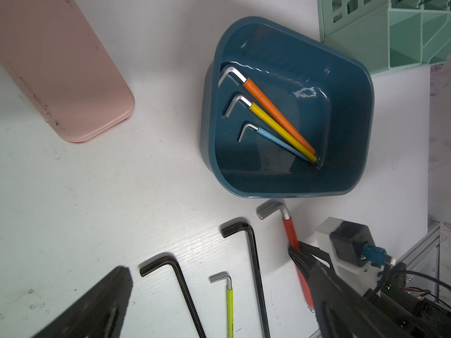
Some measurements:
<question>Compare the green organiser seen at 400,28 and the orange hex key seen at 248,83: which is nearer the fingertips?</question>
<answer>orange hex key</answer>
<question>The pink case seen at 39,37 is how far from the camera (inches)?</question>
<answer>5.7</answer>
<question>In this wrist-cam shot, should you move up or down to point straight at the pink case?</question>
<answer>up</answer>
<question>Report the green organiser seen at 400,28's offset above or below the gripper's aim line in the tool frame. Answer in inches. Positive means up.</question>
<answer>5.2</answer>
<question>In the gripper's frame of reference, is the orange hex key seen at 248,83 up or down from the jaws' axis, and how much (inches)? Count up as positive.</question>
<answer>2.6</answer>
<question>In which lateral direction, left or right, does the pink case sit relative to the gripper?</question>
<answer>left</answer>
